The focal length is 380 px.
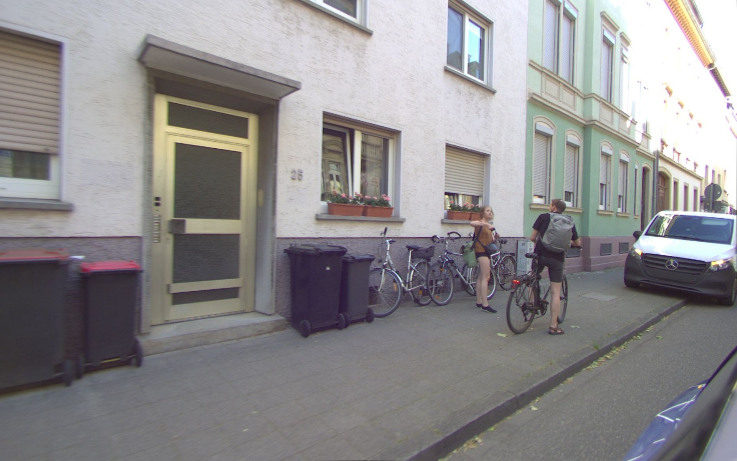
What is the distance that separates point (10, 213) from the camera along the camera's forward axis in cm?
324

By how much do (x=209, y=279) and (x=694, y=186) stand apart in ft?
91.6

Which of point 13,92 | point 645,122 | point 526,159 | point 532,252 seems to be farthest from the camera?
point 645,122

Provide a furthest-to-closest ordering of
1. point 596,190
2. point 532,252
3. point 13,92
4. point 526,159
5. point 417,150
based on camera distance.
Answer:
1. point 596,190
2. point 526,159
3. point 417,150
4. point 532,252
5. point 13,92

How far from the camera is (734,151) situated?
3411 cm

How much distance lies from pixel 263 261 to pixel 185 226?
1006 millimetres

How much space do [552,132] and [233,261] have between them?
8917 mm

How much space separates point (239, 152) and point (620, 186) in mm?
13323

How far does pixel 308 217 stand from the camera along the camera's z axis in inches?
205

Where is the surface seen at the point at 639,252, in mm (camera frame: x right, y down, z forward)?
(6257, 586, 8632)

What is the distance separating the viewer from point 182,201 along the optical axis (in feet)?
14.4

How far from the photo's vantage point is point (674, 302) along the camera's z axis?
289 inches

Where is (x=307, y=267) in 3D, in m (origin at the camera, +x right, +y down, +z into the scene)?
(-0.68, 0.48, 4.60)

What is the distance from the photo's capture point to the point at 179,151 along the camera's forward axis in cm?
432

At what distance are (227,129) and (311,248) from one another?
1764mm

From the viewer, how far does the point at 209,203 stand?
4575mm

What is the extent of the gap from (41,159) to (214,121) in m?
1.72

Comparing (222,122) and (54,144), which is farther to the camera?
(222,122)

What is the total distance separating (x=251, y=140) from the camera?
16.0 ft

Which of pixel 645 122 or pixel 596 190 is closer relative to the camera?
pixel 596 190

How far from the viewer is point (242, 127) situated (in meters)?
4.82

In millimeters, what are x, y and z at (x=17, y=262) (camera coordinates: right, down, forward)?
(-2495, 254, 2746)

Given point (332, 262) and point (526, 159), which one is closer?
point (332, 262)
